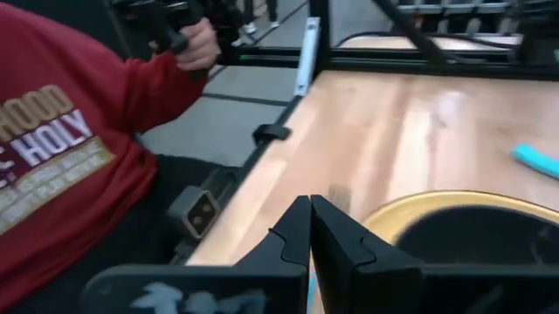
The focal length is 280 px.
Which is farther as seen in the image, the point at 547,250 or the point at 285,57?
the point at 285,57

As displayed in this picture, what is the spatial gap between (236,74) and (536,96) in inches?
95.76

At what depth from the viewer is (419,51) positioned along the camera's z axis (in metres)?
0.52

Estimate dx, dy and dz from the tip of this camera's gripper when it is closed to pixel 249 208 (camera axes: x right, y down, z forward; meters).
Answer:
(-0.051, 0.044, 0.245)

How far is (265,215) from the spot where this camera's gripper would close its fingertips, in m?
0.24

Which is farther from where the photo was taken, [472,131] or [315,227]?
[472,131]

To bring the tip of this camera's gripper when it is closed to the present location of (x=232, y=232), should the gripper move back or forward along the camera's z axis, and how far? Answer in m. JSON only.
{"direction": "forward", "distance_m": 0.223}

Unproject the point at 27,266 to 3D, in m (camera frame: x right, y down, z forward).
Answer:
(-0.339, 0.144, 0.374)

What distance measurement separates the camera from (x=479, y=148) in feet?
1.19

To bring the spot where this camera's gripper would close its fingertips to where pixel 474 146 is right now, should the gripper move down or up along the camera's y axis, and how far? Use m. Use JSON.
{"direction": "up", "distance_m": 0.035}

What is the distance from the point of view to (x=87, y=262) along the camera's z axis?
41.0 centimetres

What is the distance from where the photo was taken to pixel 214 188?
1.149 ft

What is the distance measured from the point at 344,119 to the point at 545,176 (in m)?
0.26

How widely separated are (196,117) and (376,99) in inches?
74.33

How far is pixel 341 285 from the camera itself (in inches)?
2.61

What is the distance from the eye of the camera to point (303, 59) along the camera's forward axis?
0.53 metres

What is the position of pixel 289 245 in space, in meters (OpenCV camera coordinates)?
(0.002, 0.020, 0.066)

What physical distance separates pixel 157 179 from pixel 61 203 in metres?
0.16

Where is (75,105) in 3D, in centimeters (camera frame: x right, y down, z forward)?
(-32.3, -8.4, 43.9)

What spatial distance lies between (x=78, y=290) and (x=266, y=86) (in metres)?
2.08

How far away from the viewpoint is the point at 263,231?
32.6 centimetres

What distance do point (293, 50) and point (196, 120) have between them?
1.64 meters

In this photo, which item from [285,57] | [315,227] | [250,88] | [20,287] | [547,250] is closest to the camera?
[315,227]

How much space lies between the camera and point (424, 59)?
518 mm

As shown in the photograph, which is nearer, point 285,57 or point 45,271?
point 45,271

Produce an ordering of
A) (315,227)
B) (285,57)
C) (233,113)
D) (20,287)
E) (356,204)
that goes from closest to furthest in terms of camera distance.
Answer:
(315,227)
(356,204)
(20,287)
(285,57)
(233,113)

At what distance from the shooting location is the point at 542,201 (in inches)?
11.57
